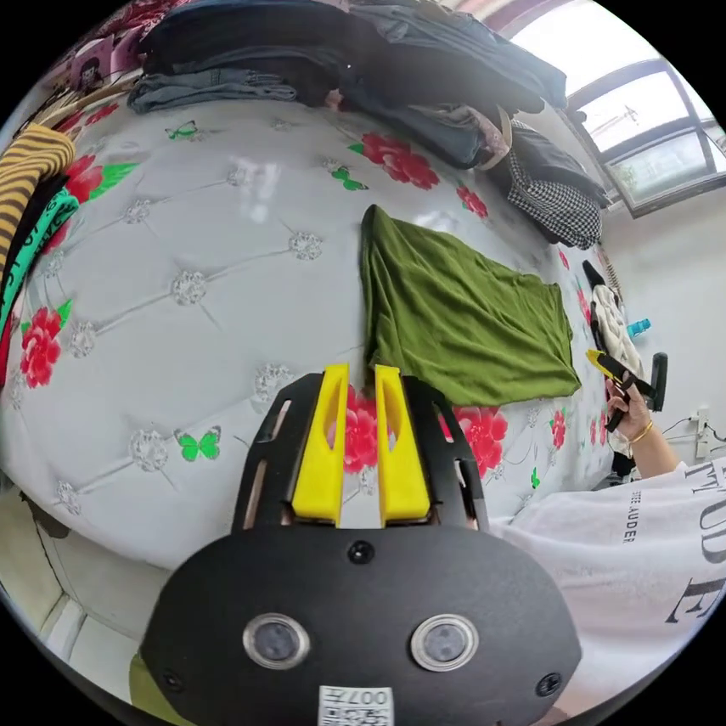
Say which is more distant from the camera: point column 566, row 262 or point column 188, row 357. point column 566, row 262
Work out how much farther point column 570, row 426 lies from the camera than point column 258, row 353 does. about 23.4 centimeters
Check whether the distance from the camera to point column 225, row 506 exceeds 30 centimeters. no
